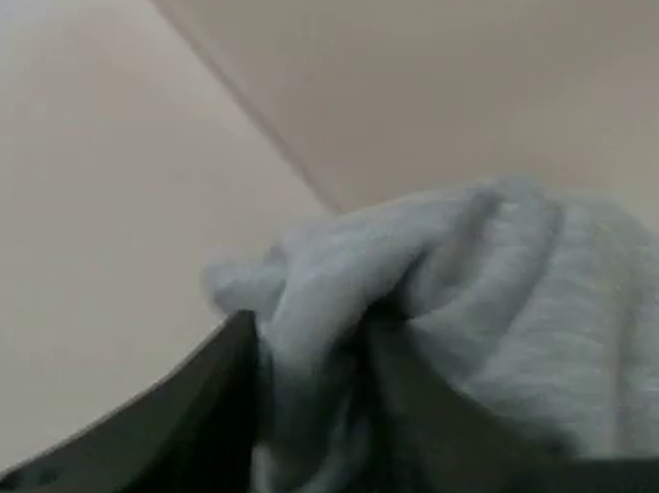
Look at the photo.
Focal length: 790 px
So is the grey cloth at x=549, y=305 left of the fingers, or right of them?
Right.
